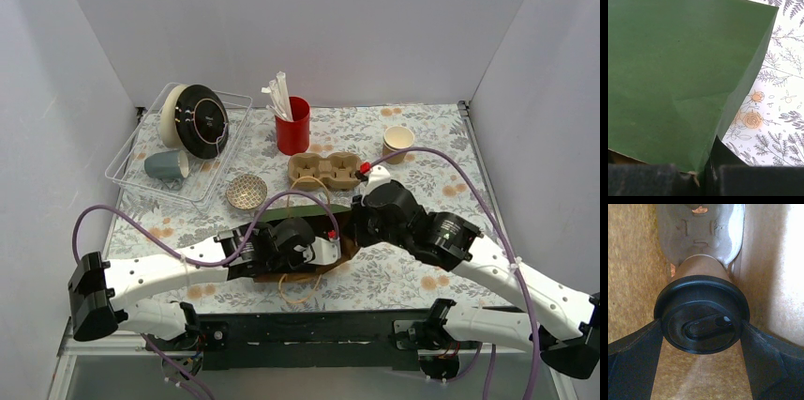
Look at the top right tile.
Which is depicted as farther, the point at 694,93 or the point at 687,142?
the point at 694,93

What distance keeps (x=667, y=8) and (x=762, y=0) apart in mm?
216

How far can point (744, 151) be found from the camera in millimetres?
346

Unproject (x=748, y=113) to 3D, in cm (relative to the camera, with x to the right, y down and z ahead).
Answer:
(7.1, 2.6, 34.4)

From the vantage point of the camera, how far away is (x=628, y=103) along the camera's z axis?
11.5 centimetres

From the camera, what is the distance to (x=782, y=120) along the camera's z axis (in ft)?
1.08

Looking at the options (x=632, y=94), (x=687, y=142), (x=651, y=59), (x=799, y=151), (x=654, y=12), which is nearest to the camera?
(x=687, y=142)

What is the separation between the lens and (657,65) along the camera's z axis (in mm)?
136

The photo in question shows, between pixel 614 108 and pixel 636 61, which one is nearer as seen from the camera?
pixel 614 108

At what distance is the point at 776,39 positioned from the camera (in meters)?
0.33

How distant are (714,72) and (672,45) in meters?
0.04

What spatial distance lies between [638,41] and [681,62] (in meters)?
0.04

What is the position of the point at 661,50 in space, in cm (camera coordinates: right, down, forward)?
(-3.0, -3.3, 14.5)

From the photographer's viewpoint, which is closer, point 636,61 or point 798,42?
point 636,61

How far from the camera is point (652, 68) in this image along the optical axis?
0.13 meters

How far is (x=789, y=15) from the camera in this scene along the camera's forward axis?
1.069 ft

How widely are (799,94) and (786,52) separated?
67 mm

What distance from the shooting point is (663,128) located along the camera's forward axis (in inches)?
4.01

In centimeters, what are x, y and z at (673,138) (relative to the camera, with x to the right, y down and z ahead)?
(-1.5, 1.9, 9.7)

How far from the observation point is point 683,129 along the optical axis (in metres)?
0.10

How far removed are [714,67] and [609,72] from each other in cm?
6.6

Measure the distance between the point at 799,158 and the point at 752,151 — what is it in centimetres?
7.2

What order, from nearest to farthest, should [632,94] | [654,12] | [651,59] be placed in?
[632,94] < [651,59] < [654,12]
